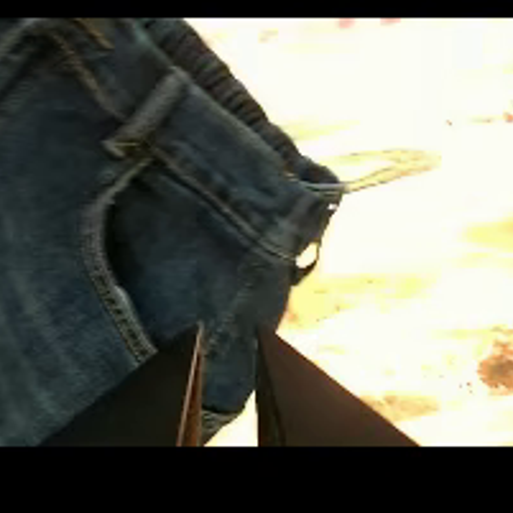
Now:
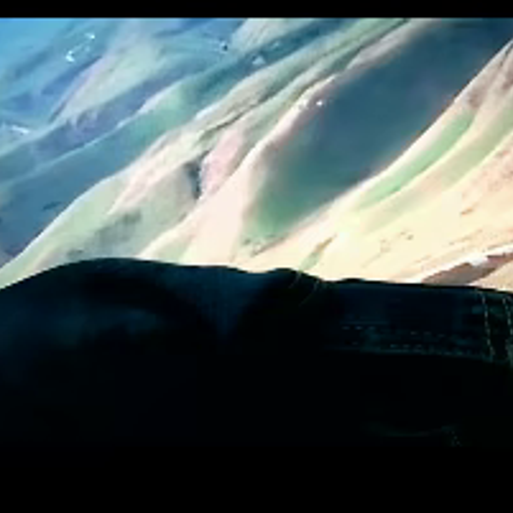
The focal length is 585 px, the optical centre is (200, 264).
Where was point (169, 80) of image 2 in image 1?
out of view
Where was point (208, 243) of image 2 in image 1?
out of view
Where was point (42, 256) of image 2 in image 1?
out of view
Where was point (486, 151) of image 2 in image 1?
out of view
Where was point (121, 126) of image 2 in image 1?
out of view
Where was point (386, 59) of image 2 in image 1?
out of view
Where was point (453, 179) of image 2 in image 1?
out of view
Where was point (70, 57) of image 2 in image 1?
out of view
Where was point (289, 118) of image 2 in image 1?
out of view
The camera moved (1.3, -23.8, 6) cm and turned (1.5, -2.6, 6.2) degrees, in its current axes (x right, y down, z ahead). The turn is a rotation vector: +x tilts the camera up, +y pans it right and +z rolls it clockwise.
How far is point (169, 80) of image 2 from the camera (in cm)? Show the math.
In image 1: out of view, so can't triangulate
Depth by eye ≈ 30.4 cm
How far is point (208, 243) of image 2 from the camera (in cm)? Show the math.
In image 1: out of view, so can't triangulate
Depth by eye ≈ 29.0 cm
